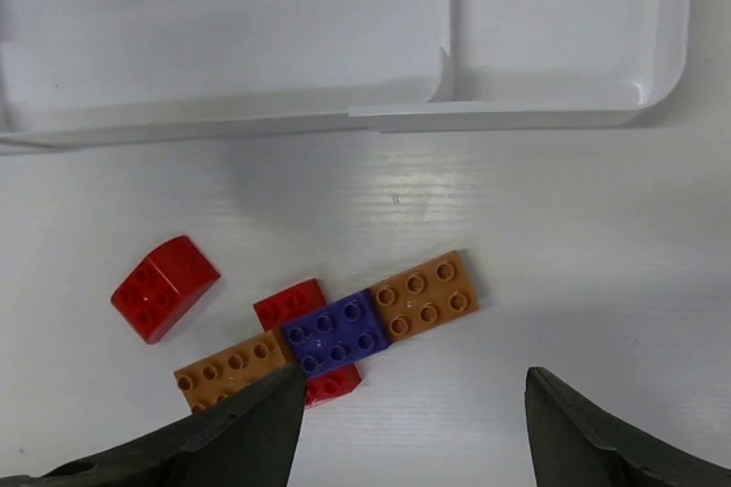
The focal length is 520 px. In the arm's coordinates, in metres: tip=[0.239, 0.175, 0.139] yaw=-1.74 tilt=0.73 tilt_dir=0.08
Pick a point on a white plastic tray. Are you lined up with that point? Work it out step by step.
White plastic tray: pixel (97, 71)
Spot straight below the gripper: (469, 314)
Offset right in the image ≈ -0.207 m
Offset up in the image ≈ 0.124 m
Image right, in the arm's axes = (cos(yaw), sin(yaw)) = (cos(-1.74), sin(-1.74)) = (-0.168, -0.986)
Image up, in the arm's axes = (-sin(yaw), cos(yaw)) = (0.986, -0.168)
Move = offset right × image right + offset up × image up = -0.207 × (-0.168, -0.986) + 0.124 × (0.986, -0.168) = (0.157, 0.183) m
Target = tip + move = (0.239, 0.175) + (0.157, 0.183) = (0.396, 0.358) m
Length of the move = √(0.157² + 0.183²) = 0.241 m
Lined up (within 0.02 m)? 0.241 ≥ 0.02, so no
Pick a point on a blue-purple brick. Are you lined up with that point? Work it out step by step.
Blue-purple brick: pixel (343, 332)
Spot straight below the gripper: (469, 314)
Offset right in the image ≈ -0.060 m
Offset up in the image ≈ -0.010 m
Image right, in the arm's axes = (cos(yaw), sin(yaw)) = (cos(-1.74), sin(-1.74)) = (-0.168, -0.986)
Image up, in the arm's axes = (-sin(yaw), cos(yaw)) = (0.986, -0.168)
Move = offset right × image right + offset up × image up = -0.060 × (-0.168, -0.986) + (-0.010) × (0.986, -0.168) = (0.000, 0.061) m
Target = tip + move = (0.239, 0.175) + (0.000, 0.061) = (0.239, 0.236) m
Length of the move = √(0.000² + 0.061²) = 0.061 m
Lined up (within 0.02 m)? 0.061 ≥ 0.02, so no
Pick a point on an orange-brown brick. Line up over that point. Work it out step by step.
Orange-brown brick: pixel (430, 295)
Spot straight below the gripper: (469, 314)
Offset right in the image ≈ -0.019 m
Offset up in the image ≈ 0.009 m
Image right, in the arm's axes = (cos(yaw), sin(yaw)) = (cos(-1.74), sin(-1.74)) = (-0.168, -0.986)
Image up, in the arm's axes = (-sin(yaw), cos(yaw)) = (0.986, -0.168)
Move = offset right × image right + offset up × image up = -0.019 × (-0.168, -0.986) + 0.009 × (0.986, -0.168) = (0.012, 0.017) m
Target = tip + move = (0.239, 0.175) + (0.012, 0.017) = (0.251, 0.192) m
Length of the move = √(0.012² + 0.017²) = 0.021 m
Lined up before the move (within 0.02 m)? 0.021 ≥ 0.02, so no
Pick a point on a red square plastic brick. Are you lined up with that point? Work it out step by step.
Red square plastic brick: pixel (167, 282)
Spot straight below the gripper: (469, 314)
Offset right in the image ≈ -0.164 m
Offset up in the image ≈ 0.011 m
Image right, in the arm's axes = (cos(yaw), sin(yaw)) = (cos(-1.74), sin(-1.74)) = (-0.168, -0.986)
Image up, in the arm's axes = (-sin(yaw), cos(yaw)) = (0.986, -0.168)
Move = offset right × image right + offset up × image up = -0.164 × (-0.168, -0.986) + 0.011 × (0.986, -0.168) = (0.038, 0.160) m
Target = tip + move = (0.239, 0.175) + (0.038, 0.160) = (0.277, 0.335) m
Length of the move = √(0.038² + 0.160²) = 0.164 m
Lined up (within 0.02 m)? 0.164 ≥ 0.02, so no
